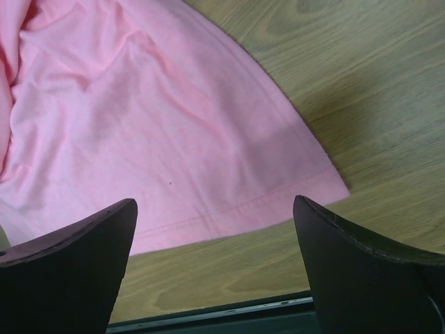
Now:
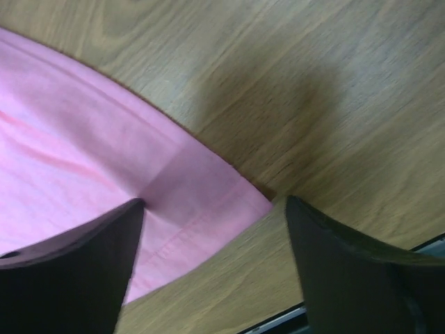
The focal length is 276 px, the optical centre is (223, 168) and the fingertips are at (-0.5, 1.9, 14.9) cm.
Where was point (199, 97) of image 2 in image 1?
[322, 94]
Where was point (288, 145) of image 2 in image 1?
[379, 150]
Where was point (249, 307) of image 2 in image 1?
[295, 276]
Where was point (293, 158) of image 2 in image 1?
[379, 161]
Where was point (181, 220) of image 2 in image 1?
[269, 186]
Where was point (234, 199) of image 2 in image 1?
[320, 180]
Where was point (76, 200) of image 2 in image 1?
[190, 147]
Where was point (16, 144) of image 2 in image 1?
[164, 93]
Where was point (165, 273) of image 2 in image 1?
[239, 225]
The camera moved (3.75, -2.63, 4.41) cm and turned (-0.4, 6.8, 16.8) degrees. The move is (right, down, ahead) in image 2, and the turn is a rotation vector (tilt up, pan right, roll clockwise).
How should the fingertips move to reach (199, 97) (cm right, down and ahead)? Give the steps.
In image 1: (322, 94)
Lens distortion: small
Without the rotation = (322, 94) rotated by (0.4, -6.8, -16.8) degrees = (262, 74)
Disparity in x = 262 - 199 = 63 px
Pixels from centre = 262 - 223 = 39 px
Depth = (focal length * move right - pixels from centre * move ahead) / disparity = (276 * 3.75 - 39 * 4.41) / 63 = (1035 - 171.99) / 63 = 863.01 / 63 = 13.7 cm
Right of the camera = (x - centre x) * depth / focal length = (199 - 223) * 13.7 / 276 = -1.2 cm
Down from the camera = (y - centre y) * depth / focal length = (97 - 168) * 13.7 / 276 = -3.5 cm
Offset = (right, down, depth) - fingertips = (-1.2, -3.5, 13.7) - (-0.5, 1.9, 14.9) = (-0.7, -5.4, -1.2) cm
Between the fingers? no
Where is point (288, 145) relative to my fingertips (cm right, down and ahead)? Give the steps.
In image 1: (379, 150)
Lens distortion: small
Without the rotation = (379, 150) rotated by (0.4, -6.8, -16.8) degrees = (328, 112)
Disparity in x = 328 - 288 = 40 px
Pixels from centre = 328 - 223 = 105 px
Depth = (focal length * move right - pixels from centre * move ahead) / disparity = (276 * 3.75 - 105 * 4.41) / 40 = (1035 - 463.05) / 40 = 571.95 / 40 = 14.3 cm
Right of the camera = (x - centre x) * depth / focal length = (288 - 223) * 14.3 / 276 = 3.4 cm
Down from the camera = (y - centre y) * depth / focal length = (145 - 168) * 14.3 / 276 = -1.2 cm
Offset = (right, down, depth) - fingertips = (3.4, -1.2, 14.3) - (-0.5, 1.9, 14.9) = (3.9, -3.1, -0.6) cm
Between the fingers? no
